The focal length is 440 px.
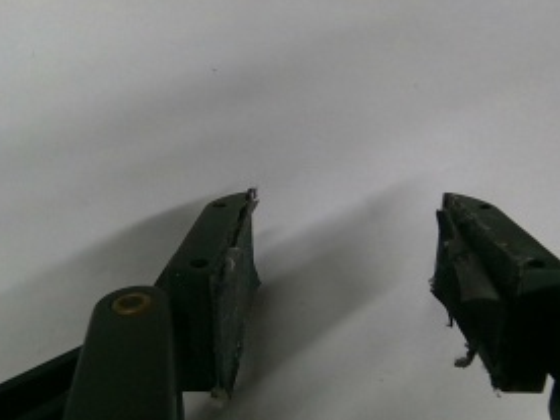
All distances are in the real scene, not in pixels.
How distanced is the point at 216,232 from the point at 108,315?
0.078 ft

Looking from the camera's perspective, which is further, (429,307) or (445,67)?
(445,67)

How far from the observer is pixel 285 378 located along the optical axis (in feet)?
0.36

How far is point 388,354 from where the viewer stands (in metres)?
0.12

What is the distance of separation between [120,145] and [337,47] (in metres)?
0.07

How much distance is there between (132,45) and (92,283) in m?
0.07

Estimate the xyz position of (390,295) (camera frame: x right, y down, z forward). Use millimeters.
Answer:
(31, 24, 121)

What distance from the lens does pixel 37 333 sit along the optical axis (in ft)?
0.33

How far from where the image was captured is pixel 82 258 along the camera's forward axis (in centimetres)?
10.7

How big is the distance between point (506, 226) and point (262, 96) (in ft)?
0.26

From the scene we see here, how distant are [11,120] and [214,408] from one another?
0.09m

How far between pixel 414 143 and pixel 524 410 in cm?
8.3

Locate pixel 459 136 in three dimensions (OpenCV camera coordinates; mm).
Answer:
(60, -24, 142)

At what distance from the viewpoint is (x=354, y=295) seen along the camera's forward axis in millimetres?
119

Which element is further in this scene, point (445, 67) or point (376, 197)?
point (445, 67)

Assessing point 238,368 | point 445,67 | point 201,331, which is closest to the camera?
point 201,331

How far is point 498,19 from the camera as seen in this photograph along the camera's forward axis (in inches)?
6.36

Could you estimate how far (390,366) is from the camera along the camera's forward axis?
0.380 feet

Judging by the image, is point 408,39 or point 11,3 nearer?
point 11,3

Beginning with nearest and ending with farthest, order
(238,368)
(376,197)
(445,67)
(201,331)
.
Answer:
(201,331) < (238,368) < (376,197) < (445,67)

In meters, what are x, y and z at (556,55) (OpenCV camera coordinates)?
(0.108, -0.060, 0.163)

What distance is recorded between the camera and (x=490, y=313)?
7.2 centimetres

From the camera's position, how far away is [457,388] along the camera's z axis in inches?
4.63
